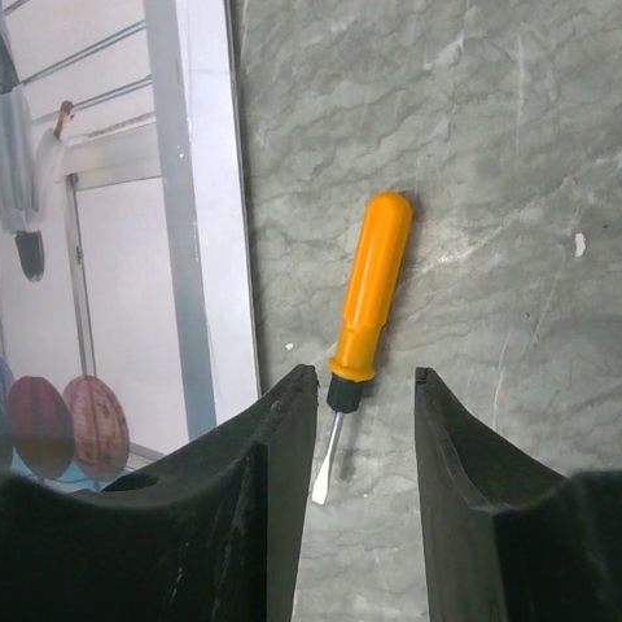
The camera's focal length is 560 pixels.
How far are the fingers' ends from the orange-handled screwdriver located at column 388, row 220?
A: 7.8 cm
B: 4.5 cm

A

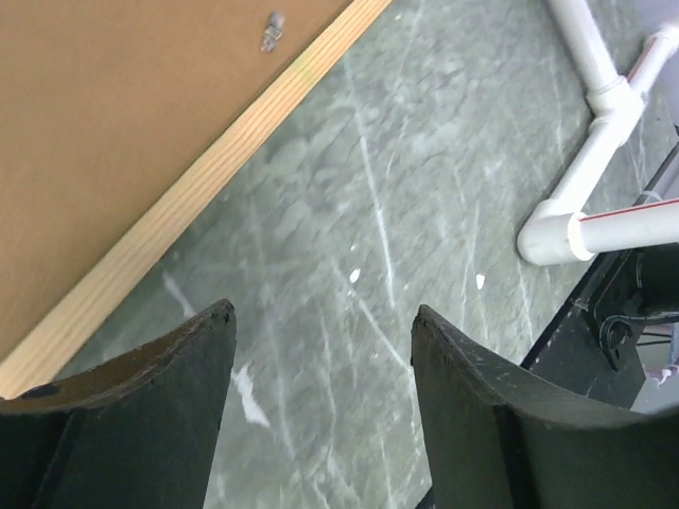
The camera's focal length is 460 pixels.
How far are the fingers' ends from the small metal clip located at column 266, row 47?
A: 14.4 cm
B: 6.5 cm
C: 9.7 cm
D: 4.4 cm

A

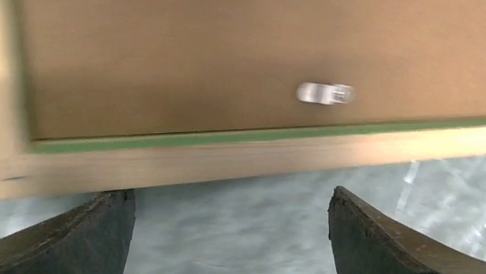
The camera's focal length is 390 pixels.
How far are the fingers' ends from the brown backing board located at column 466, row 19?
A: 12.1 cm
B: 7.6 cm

A

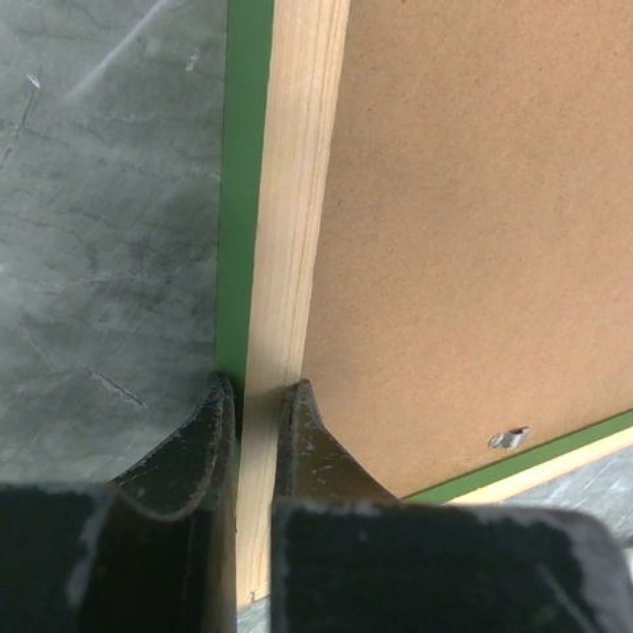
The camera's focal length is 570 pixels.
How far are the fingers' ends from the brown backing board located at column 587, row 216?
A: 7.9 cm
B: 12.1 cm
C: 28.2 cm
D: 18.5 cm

B

